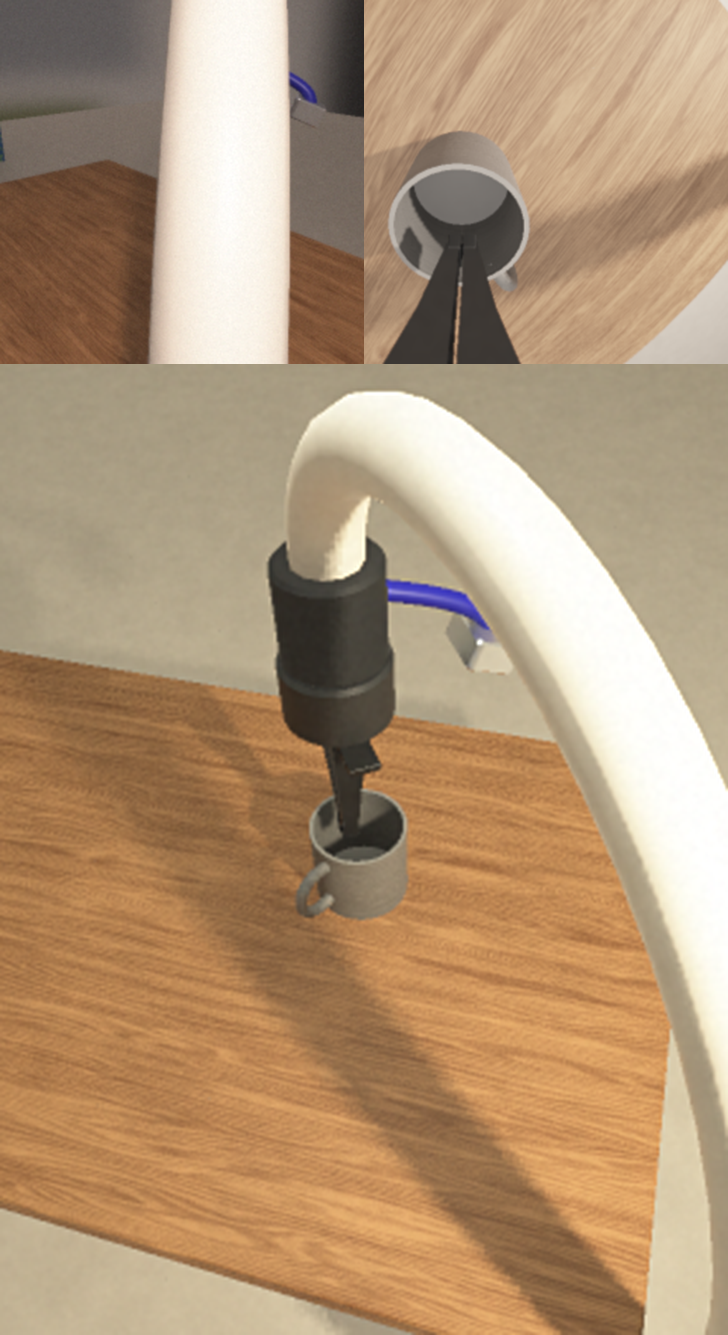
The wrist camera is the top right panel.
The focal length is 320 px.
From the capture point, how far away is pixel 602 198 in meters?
0.28

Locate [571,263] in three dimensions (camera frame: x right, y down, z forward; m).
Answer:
(0.026, 0.078, 0.299)

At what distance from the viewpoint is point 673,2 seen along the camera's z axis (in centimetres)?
23.0

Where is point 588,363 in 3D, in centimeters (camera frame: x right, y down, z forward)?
(6.6, 23.7, 37.4)

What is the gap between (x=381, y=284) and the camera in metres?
0.26

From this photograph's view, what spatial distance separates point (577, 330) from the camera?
34.1 centimetres

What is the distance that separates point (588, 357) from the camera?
369mm

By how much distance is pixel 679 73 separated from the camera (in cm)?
25.4

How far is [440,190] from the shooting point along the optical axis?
239mm

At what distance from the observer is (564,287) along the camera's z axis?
0.31 m

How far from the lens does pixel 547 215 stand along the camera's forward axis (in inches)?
10.77
